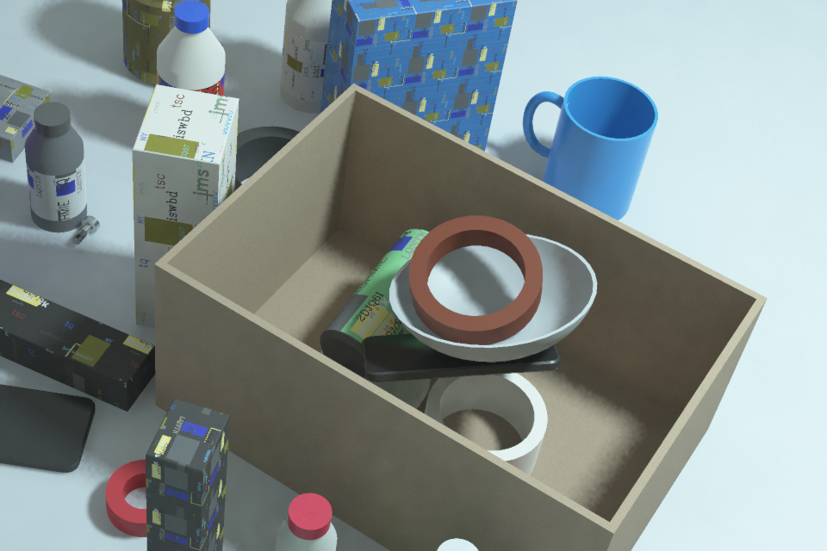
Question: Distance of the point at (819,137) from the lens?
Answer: Approximately 1.54 metres.

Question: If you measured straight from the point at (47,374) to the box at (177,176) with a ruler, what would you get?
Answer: My estimate is 0.21 metres.

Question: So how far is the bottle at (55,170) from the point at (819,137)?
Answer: It comes to 0.77 metres.

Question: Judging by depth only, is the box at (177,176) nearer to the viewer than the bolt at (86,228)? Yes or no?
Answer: yes

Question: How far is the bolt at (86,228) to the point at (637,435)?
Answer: It's about 0.51 metres.

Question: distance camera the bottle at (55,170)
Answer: 1.27 metres.

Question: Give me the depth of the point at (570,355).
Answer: That's 1.30 metres.

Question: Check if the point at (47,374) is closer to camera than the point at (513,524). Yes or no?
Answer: no

